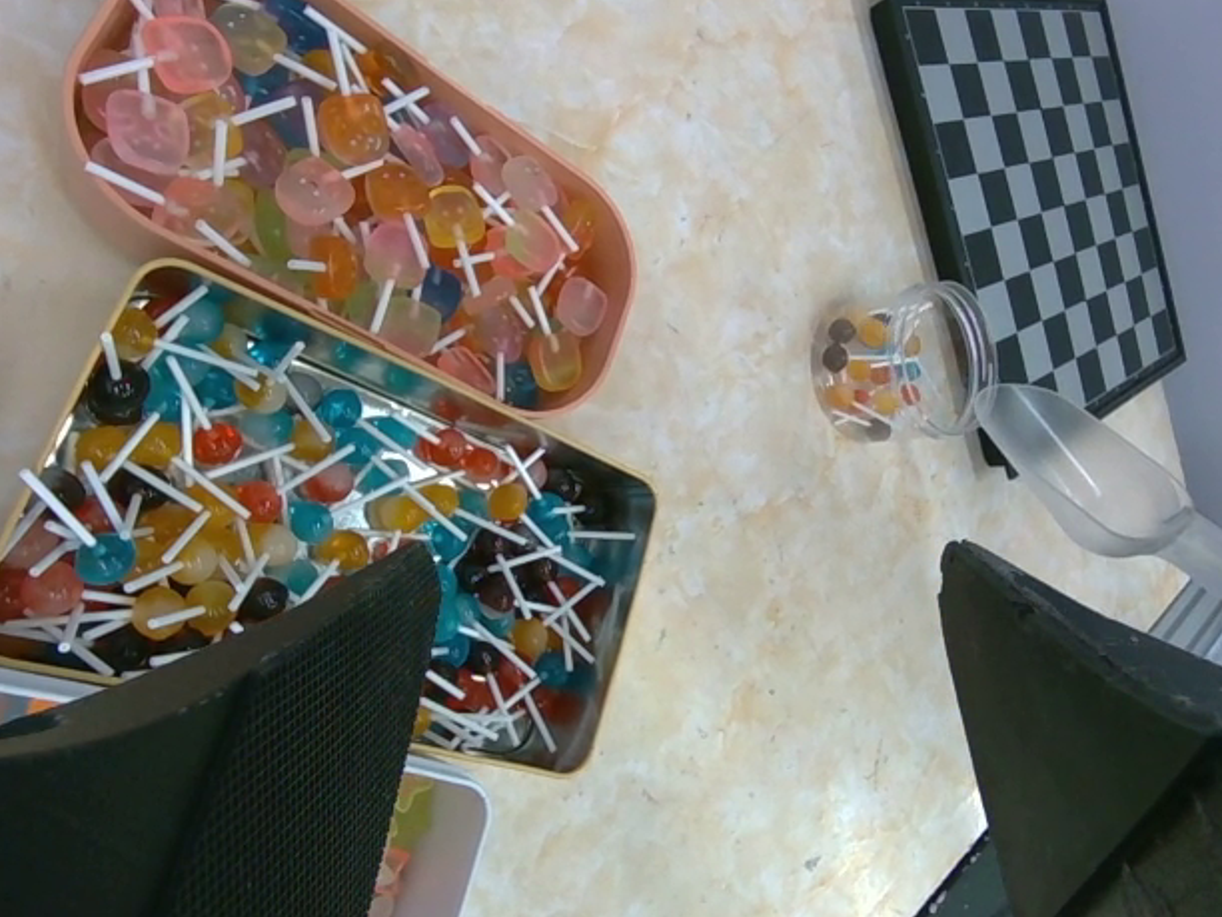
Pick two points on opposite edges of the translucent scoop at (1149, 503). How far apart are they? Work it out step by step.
Real span ≈ 5.4 cm
Opposite edges: (1110, 557), (1171, 475)
Span in the image = sqrt((1171 - 1110)^2 + (557 - 475)^2) = 102 px
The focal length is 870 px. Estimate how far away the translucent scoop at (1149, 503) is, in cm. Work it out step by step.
Depth = focal length * real span / span in the image = 870 * 5.4 / 102 = 46.1 cm
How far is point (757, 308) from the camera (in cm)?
45.4
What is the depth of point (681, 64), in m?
0.43
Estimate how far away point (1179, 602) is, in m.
0.75
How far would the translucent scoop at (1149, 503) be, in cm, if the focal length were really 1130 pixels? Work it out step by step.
Depth = focal length * real span / span in the image = 1130 * 5.4 / 102 = 59.8 cm
